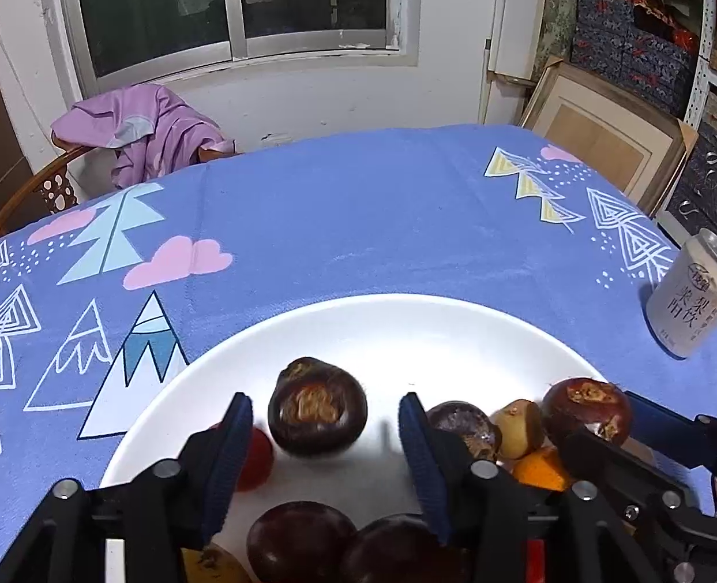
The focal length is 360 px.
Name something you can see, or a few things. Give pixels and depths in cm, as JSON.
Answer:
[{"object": "white plate", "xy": [388, 326], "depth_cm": 17.6}, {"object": "dark brown fruit", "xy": [317, 407], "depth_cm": 13.1}]

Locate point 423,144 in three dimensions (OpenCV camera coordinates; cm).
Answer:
(7.7, -16.9, 37.9)

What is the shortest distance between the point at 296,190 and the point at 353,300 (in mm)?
164

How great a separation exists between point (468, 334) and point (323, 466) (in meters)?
0.096

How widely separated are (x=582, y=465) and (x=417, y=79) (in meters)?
1.287

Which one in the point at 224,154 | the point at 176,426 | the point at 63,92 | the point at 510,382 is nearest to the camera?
the point at 176,426

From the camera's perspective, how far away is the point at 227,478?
8.1 centimetres

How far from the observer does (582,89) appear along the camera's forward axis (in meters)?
0.910

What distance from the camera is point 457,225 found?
28.1cm

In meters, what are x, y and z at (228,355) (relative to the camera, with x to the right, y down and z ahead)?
(-0.059, 0.029, 0.152)

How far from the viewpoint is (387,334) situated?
0.175 m

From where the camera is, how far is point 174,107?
2.222 ft

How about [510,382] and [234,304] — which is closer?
[510,382]

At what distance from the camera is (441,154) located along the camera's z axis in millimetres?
364

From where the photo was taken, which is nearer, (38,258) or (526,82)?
(38,258)

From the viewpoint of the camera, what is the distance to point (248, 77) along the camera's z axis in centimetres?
94.3

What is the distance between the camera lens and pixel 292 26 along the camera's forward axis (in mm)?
938

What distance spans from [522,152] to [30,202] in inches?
44.55
